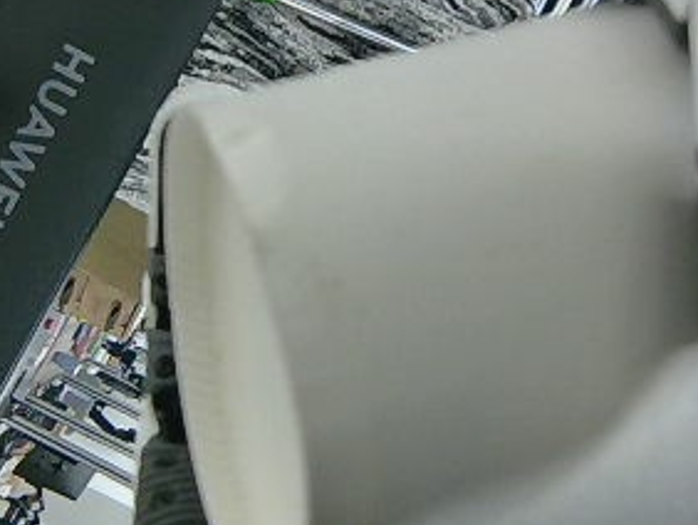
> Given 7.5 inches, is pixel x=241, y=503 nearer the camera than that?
Yep
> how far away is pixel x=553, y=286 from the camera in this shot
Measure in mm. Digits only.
103
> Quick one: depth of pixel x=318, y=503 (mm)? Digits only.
102
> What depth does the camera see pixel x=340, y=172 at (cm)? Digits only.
11
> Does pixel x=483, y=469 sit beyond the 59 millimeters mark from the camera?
Yep
